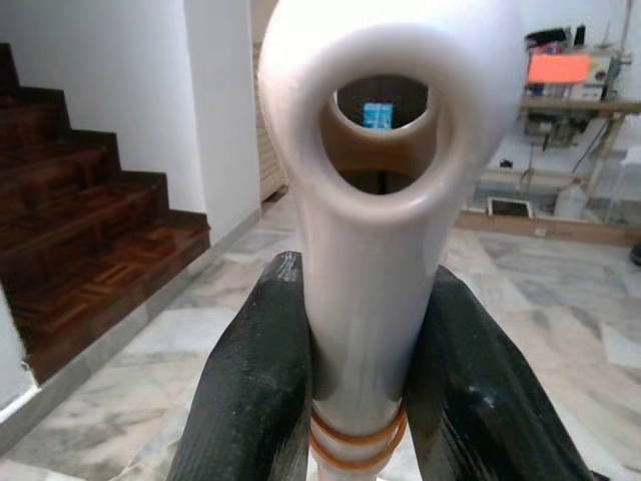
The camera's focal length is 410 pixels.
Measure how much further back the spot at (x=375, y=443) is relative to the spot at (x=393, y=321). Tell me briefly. Looks like 0.9 in.
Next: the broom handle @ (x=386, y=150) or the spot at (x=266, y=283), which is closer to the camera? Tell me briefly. The broom handle @ (x=386, y=150) is the nearer one.
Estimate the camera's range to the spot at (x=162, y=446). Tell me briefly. About 37.5 in.
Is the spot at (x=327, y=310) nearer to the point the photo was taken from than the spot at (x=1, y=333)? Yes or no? yes
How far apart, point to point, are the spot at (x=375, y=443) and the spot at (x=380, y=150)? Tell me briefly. It's about 2.5 in.
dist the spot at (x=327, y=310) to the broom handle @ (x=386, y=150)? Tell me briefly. I get 1.0 in.
